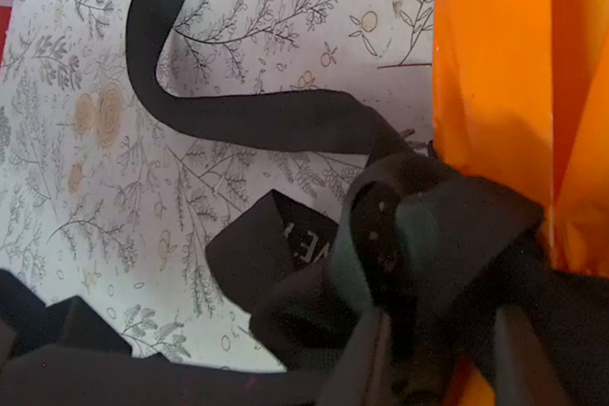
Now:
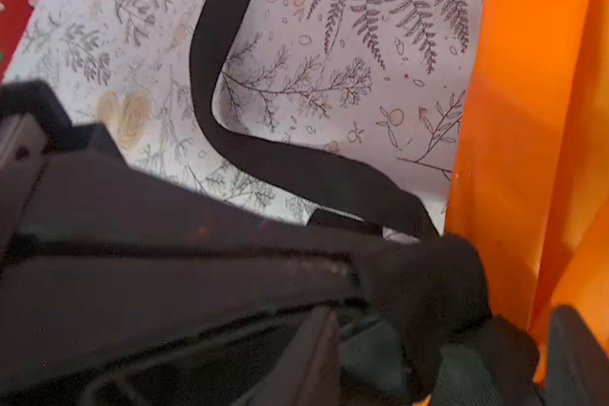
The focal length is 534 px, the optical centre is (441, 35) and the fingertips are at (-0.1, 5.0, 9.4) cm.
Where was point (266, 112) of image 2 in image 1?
[234, 63]
